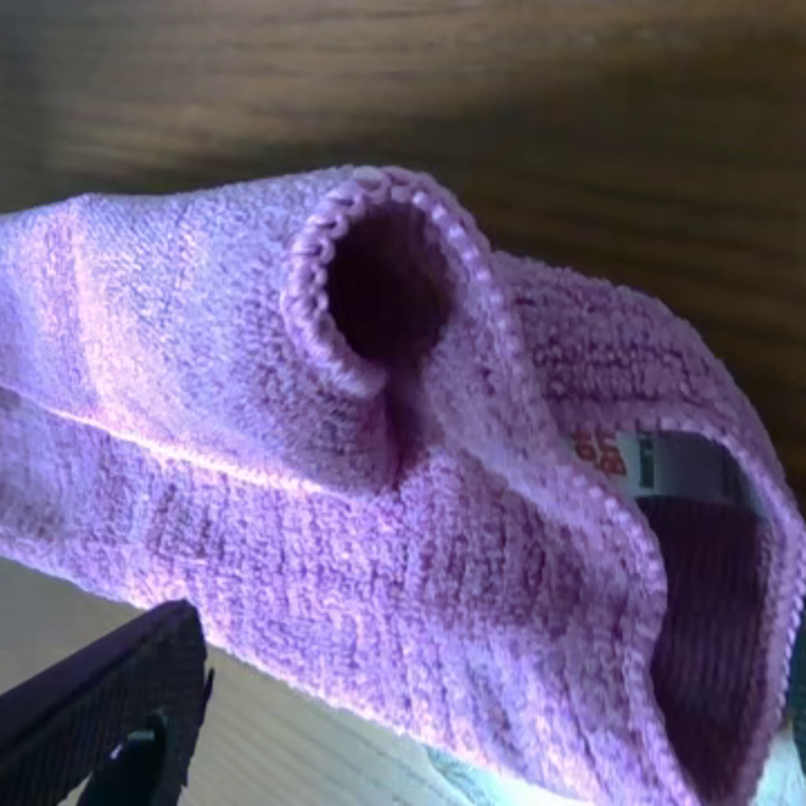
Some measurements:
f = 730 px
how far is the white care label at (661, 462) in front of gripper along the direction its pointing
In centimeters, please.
2.6 cm in the pointing direction.
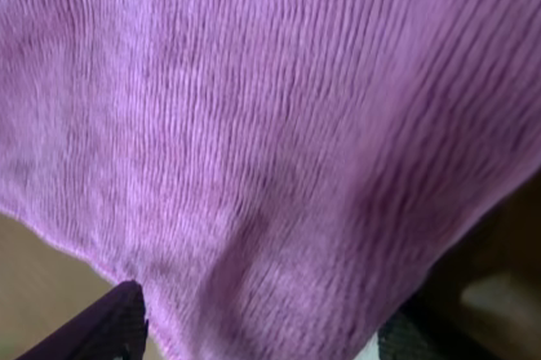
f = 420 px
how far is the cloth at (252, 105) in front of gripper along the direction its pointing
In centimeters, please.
2.8 cm in the pointing direction.
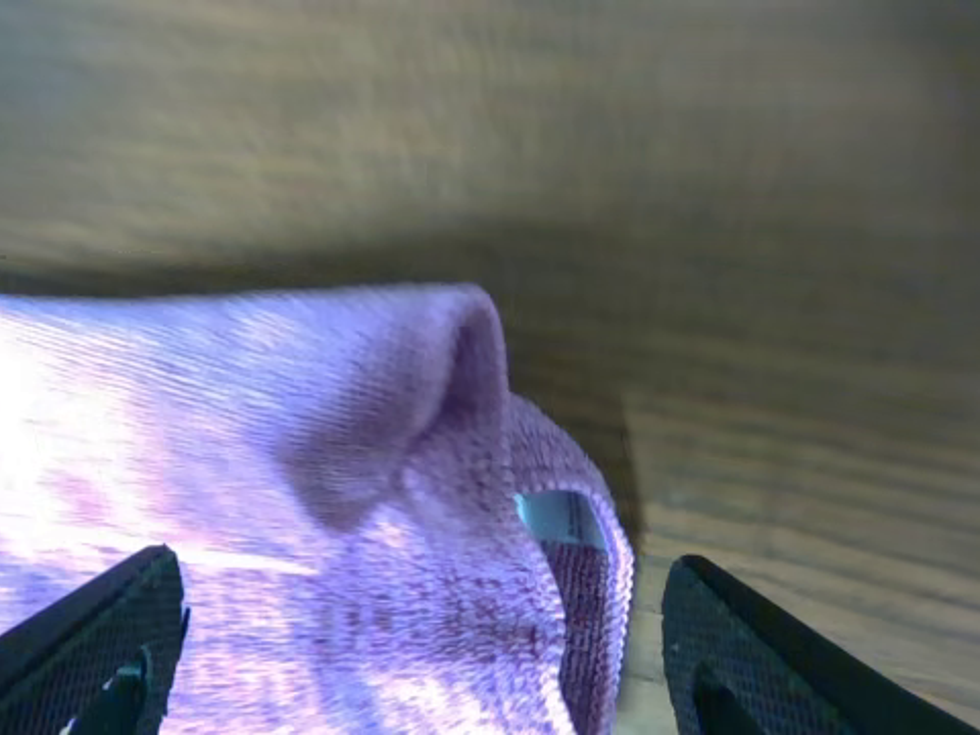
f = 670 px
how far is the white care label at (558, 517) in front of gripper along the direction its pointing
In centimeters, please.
3.9 cm in the pointing direction.
